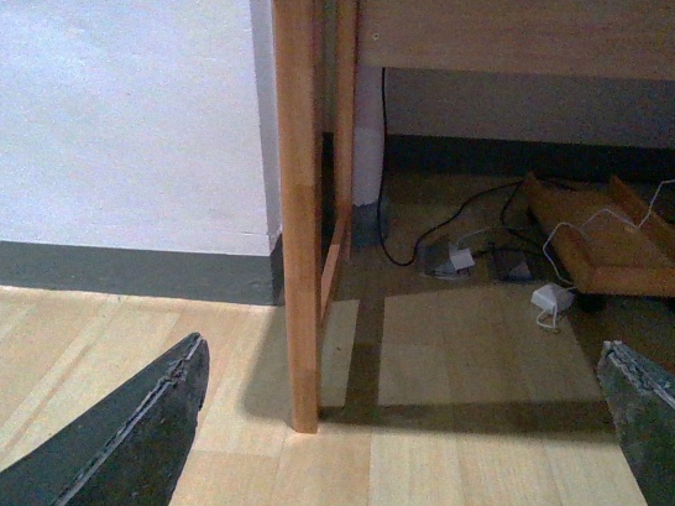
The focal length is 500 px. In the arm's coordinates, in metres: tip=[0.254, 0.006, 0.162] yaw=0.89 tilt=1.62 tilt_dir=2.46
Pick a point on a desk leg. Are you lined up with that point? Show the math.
Desk leg: pixel (294, 196)
Going straight down, the gripper lands: below the image
Gap right in the image ≈ -0.066 m
Gap up in the image ≈ 0.374 m
Image right, in the arm's axes = (cos(yaw), sin(yaw)) = (cos(0.89), sin(0.89)) = (0.629, 0.777)
Image up, in the arm's axes = (-sin(yaw), cos(yaw)) = (-0.777, 0.629)
Move = gap right × image right + gap up × image up = -0.066 × (0.629, 0.777) + 0.374 × (-0.777, 0.629) = (-0.332, 0.184) m
New position = tip + move = (0.254, 0.006) + (-0.332, 0.184) = (-0.078, 0.190) m
Distance to move = √((-0.332)² + 0.184²) = 0.380 m
Lined up (within 0.02 m)? 0.380 ≥ 0.02, so no
